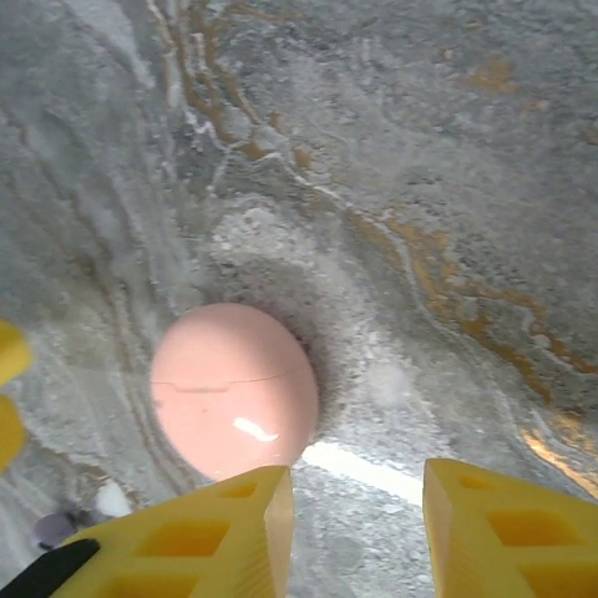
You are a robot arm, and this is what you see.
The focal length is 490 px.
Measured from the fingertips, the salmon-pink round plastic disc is 4.4 centimetres away.
